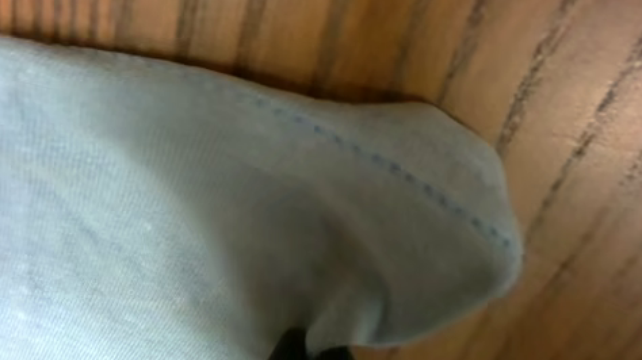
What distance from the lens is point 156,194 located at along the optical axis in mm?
80

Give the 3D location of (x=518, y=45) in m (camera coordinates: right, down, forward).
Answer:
(0.029, -0.019, 0.065)

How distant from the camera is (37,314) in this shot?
0.10m

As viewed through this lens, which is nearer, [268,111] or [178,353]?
[268,111]

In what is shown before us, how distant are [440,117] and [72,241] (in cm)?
7.5

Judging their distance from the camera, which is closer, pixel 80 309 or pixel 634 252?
pixel 634 252

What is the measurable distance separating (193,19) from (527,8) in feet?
0.16

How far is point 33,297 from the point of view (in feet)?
0.32

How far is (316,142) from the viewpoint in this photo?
71 mm

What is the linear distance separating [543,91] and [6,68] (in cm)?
8.4

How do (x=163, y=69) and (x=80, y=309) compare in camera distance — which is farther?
(x=80, y=309)

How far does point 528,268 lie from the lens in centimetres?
8.0

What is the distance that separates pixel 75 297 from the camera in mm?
96

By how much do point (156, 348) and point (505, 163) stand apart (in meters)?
0.08

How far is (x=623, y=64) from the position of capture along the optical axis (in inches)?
2.52

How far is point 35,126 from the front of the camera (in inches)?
2.93

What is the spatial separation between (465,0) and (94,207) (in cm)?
7.4

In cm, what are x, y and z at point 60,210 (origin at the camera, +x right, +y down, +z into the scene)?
(-5.1, 0.6, 8.5)

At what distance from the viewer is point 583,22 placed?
0.06 metres

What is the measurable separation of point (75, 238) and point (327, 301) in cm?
5.3

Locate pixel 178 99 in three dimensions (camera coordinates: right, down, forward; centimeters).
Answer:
(-2.3, -1.3, 7.1)
